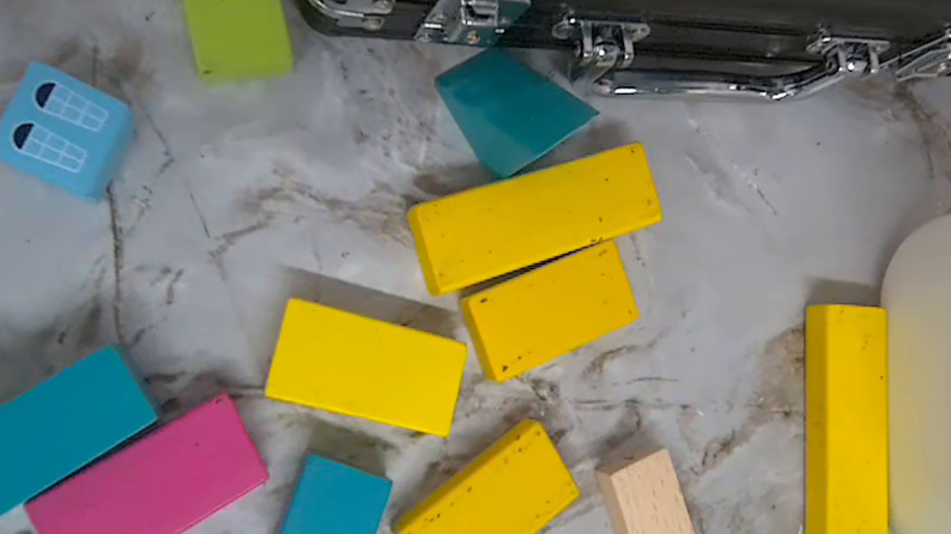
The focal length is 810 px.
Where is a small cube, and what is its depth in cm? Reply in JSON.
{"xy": [68, 128], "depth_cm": 23.3}
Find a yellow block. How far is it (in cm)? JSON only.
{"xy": [500, 228], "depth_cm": 27.8}
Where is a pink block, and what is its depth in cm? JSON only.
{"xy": [164, 483], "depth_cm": 23.5}
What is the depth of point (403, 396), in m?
0.26
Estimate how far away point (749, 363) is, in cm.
32.3
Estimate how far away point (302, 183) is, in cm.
27.1
